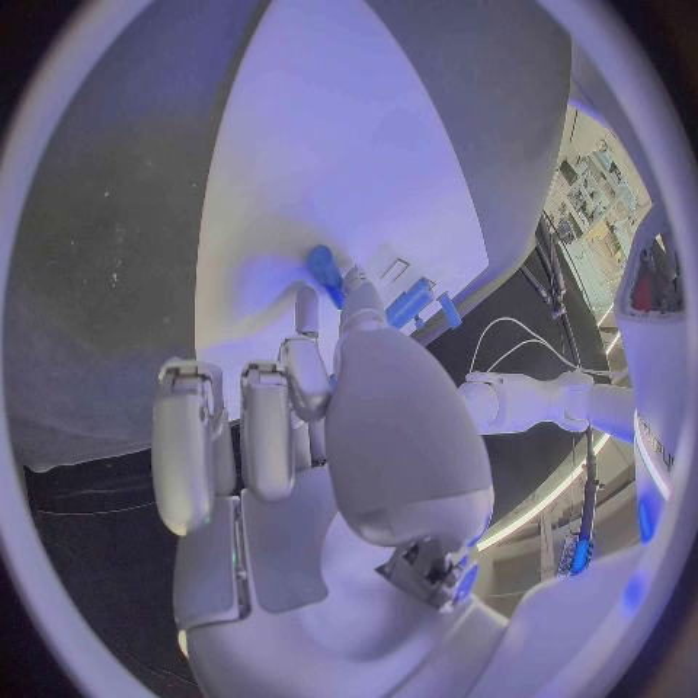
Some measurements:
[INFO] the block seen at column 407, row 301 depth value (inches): 6.5
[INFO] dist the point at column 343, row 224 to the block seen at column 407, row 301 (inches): 3.5
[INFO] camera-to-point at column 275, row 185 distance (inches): 2.6
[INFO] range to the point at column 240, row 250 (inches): 3.2
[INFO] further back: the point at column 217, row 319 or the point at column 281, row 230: point at column 217, row 319
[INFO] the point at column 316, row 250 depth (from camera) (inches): 4.1
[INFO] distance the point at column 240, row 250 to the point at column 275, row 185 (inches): 1.2
